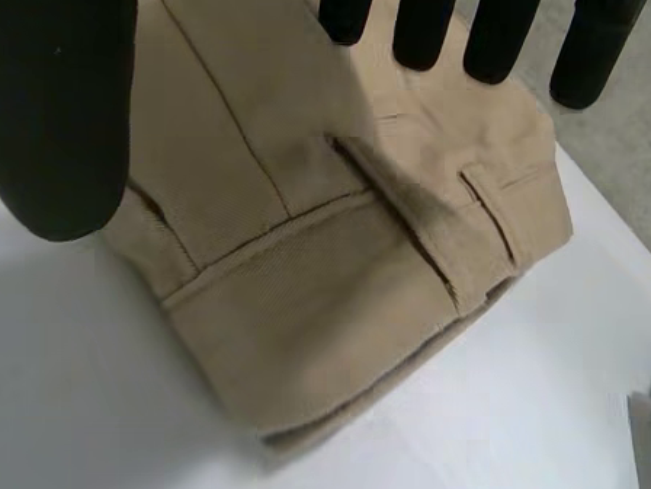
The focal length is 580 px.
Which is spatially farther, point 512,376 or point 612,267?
point 612,267

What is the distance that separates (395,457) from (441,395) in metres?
0.039

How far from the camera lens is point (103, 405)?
0.139m

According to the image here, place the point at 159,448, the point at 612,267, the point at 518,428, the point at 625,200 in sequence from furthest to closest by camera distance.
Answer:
the point at 625,200 > the point at 612,267 > the point at 518,428 > the point at 159,448

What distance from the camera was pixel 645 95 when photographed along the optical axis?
59.8 cm

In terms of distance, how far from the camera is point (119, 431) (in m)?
0.138

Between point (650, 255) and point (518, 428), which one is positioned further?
point (650, 255)

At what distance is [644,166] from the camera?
0.615 m

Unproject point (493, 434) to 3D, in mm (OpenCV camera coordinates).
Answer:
(64, 72, 222)

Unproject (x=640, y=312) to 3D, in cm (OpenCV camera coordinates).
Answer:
(24.2, 5.2, 43.5)

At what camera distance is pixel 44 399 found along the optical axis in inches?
5.20

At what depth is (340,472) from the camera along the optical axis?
6.58 inches

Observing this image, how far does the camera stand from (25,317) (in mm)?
139

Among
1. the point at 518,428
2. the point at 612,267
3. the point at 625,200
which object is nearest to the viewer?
the point at 518,428

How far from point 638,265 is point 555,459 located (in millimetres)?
351

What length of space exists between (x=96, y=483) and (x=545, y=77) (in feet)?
2.143

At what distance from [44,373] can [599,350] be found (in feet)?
0.999

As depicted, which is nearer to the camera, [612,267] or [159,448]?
[159,448]

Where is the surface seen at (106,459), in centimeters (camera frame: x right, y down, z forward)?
(-4.9, 4.8, 13.3)

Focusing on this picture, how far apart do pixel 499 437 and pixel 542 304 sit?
120 mm

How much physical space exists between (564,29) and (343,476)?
61.5cm

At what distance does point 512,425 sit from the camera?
23.4 cm

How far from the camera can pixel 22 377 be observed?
0.132m
